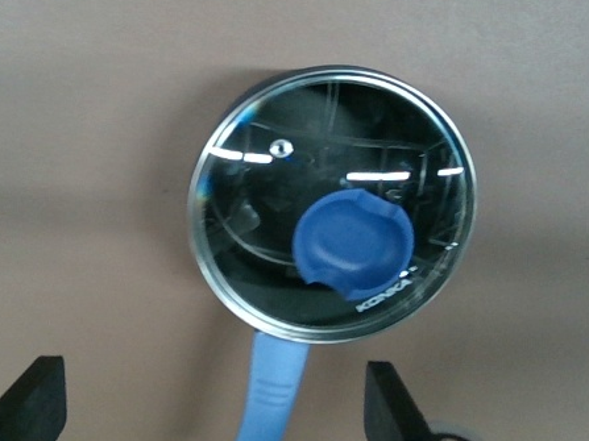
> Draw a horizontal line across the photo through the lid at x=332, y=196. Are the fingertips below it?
Yes.
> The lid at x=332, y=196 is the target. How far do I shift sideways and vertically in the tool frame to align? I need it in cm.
It's 5.2 centimetres to the right and 5.4 centimetres up.
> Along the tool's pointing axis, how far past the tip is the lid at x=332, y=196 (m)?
Around 0.092 metres to go.
